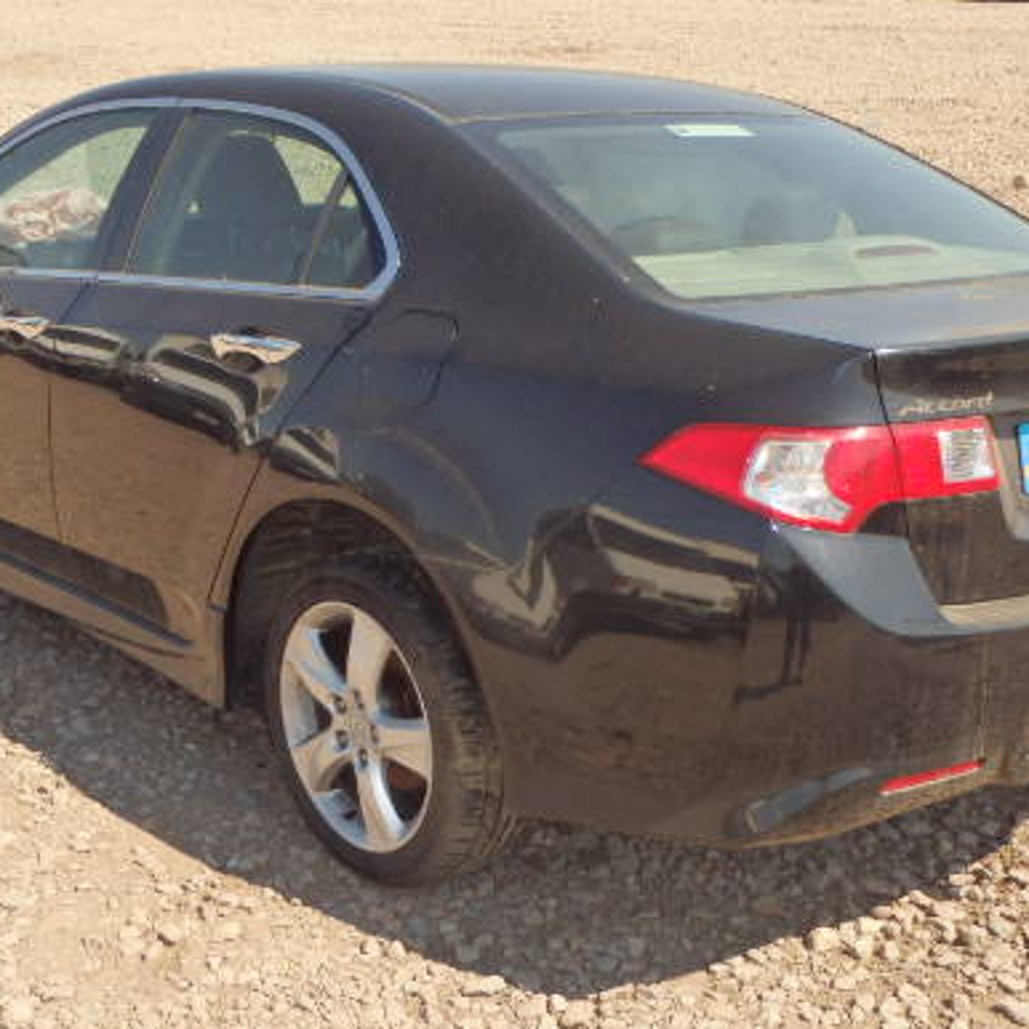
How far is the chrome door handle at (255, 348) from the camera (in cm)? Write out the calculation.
Endpoints: (208, 342), (296, 354)
Real size ≈ 16.1 cm
Size in the image = √((296 - 208)² + (354 - 342)²) = 89 px
Focal length ≈ 1770 px
Distance = focal length · real size / size in the image = 1770 · 16.1 / 89 = 320.2 cm
